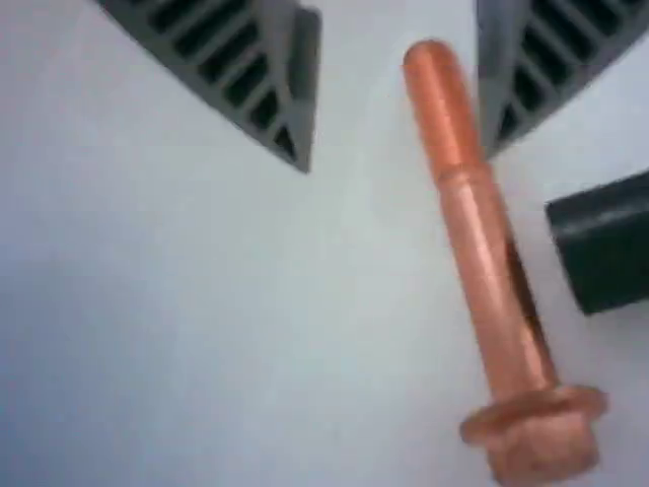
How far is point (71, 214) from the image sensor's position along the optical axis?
0.162 meters

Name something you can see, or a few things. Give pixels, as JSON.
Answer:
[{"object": "copper bolt", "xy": [486, 275]}, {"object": "loose sleeve", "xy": [603, 255]}]

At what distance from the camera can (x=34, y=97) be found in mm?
152

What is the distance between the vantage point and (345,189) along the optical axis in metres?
0.174

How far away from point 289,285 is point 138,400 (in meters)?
0.075

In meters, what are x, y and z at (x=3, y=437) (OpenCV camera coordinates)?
(-0.125, 0.076, 0.177)

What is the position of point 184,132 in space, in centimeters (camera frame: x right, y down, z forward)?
(-4.9, -3.9, 16.1)

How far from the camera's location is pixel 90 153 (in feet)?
0.520

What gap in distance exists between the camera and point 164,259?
0.170m

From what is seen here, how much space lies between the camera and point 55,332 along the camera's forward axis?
0.170m

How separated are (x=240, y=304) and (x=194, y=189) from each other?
0.048 metres

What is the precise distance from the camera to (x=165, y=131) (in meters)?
0.160

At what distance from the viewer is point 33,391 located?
0.574 feet

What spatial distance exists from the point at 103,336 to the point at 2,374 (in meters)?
0.040

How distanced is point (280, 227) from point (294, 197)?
1.3 cm
